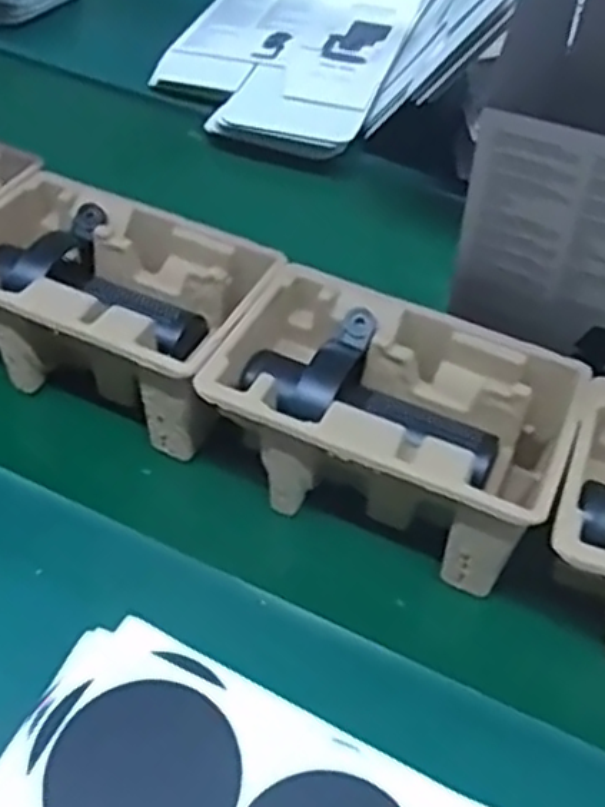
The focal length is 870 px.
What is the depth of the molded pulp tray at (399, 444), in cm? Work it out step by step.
Edge pixels: (213, 351), (556, 497)
True size ≈ 25.6 cm
Size in pixels = √((556 - 213)² + (497 - 351)²) = 373 px
Distance = focal length × true size / size in pixels = 870 × 25.6 / 373 = 59.7 cm
